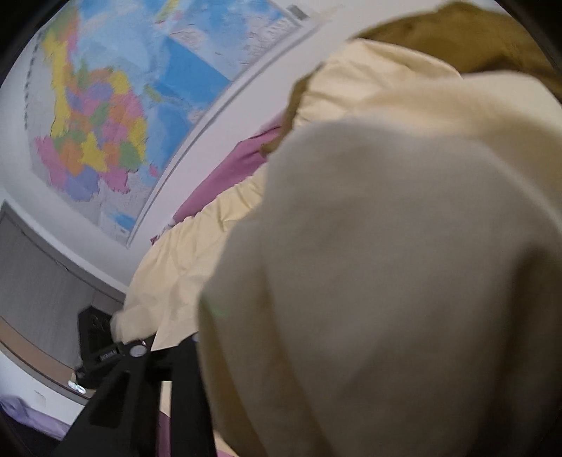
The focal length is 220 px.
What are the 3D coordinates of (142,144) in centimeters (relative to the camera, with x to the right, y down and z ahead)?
(-28.7, -20.5, 34.2)

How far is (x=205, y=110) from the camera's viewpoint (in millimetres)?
292

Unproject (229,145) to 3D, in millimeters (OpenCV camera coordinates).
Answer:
(-93, -174, 346)

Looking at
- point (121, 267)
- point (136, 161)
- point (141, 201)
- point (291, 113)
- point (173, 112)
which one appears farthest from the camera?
point (121, 267)

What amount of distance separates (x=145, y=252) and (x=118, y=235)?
0.130 meters

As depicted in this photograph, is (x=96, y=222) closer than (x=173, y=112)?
No

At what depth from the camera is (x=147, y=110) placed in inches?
11.03

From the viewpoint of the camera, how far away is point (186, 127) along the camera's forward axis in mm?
316

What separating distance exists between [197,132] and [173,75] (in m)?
0.119

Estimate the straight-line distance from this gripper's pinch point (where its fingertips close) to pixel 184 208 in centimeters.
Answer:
42.4

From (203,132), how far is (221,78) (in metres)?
0.106

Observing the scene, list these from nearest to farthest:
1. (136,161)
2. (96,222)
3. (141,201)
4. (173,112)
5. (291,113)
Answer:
(291,113) < (173,112) < (136,161) < (141,201) < (96,222)

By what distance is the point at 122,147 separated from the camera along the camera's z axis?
1.128 feet

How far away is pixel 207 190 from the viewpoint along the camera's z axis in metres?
0.408

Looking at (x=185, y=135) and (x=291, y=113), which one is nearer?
(x=291, y=113)

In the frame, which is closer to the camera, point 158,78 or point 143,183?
point 158,78

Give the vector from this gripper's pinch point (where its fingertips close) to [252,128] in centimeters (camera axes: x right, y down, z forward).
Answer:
(-5.0, -22.7, 18.7)

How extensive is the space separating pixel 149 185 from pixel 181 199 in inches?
3.67

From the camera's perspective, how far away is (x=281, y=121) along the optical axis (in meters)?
0.289

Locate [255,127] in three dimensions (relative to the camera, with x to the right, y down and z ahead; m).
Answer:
(-0.043, -0.191, 0.315)

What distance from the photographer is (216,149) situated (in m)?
0.355

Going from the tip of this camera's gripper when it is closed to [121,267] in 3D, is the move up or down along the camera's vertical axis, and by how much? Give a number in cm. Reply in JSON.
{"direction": "down", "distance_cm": 8.5}

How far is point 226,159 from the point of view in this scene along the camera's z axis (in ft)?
1.183

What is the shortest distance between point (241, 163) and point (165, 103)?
0.184 m

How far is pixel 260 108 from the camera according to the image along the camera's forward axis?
0.945 ft

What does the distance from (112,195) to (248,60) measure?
52.1 centimetres
